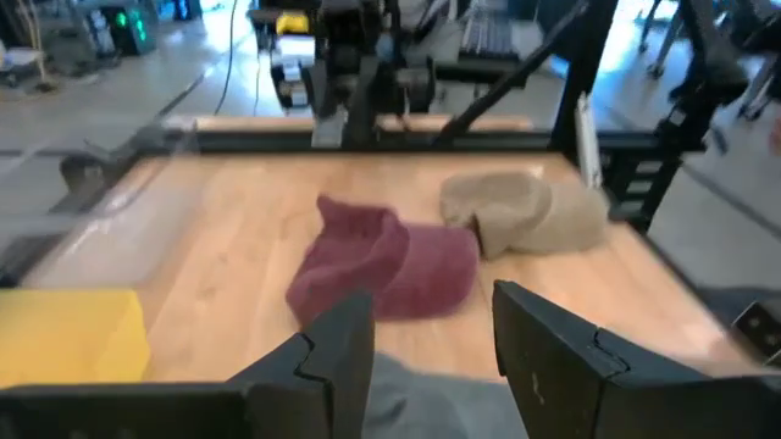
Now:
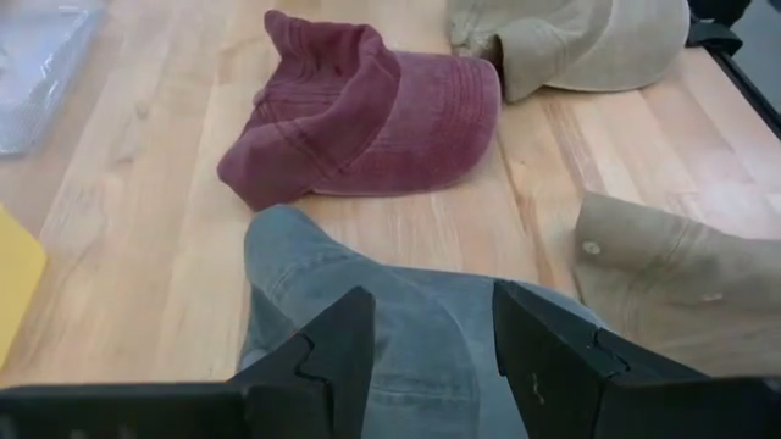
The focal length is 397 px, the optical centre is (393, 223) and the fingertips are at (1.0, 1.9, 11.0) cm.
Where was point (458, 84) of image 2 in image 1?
[449, 246]
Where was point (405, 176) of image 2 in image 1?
[414, 306]
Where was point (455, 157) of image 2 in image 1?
[449, 294]
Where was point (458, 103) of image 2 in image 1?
[449, 258]
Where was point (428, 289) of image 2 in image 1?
[432, 381]
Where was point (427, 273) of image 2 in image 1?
[431, 373]
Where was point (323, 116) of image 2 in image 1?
[358, 264]
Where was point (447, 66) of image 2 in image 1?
[441, 234]
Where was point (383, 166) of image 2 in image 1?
[399, 298]
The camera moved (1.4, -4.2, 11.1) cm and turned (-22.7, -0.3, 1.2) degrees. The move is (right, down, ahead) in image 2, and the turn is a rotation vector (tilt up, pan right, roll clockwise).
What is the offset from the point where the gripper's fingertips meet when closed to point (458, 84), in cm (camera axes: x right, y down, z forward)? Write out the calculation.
Same point in image 1: (449, 246)
Lens distortion: small
Without the rotation = (449, 246) rotated by (22.7, 0.3, -1.2) degrees = (453, 82)
Parallax in x = 453 - 458 = -5 px, too small to triangulate
Estimated depth ~ 28.2 cm
Right of the camera = (x - centre x) * depth / focal length = (458 - 393) * 28.2 / 397 = 4.6 cm
Down from the camera = (y - centre y) * depth / focal length = (84 - 223) * 28.2 / 397 = -9.9 cm
Offset = (right, down, depth) - fingertips = (4.6, -9.9, 28.2) - (1.0, 1.9, 11.0) = (3.6, -11.8, 17.2) cm
Between the fingers? no
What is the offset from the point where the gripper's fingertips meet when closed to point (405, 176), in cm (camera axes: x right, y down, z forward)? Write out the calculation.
Same point in image 1: (414, 306)
Lens distortion: small
Without the rotation = (414, 306) rotated by (22.7, 0.3, -1.2) degrees = (416, 146)
Parallax in y = 146 - 176 = -30 px
Pixels from centre = 146 - 223 = -77 px
Depth = (focal length * move down - pixels from centre * move ahead) / parallax = (397 * (-4.2) - (-77) * 11.1) / (-30) = (-1667.4 - (-854.7)) / (-30) = -812.7 / (-30) = 27.1 cm
Right of the camera = (x - centre x) * depth / focal length = (405 - 393) * 27.1 / 397 = 0.8 cm
Down from the camera = (y - centre y) * depth / focal length = (176 - 223) * 27.1 / 397 = -3.2 cm
Offset = (right, down, depth) - fingertips = (0.8, -3.2, 27.1) - (1.0, 1.9, 11.0) = (-0.2, -5.1, 16.1) cm
Between the fingers? no
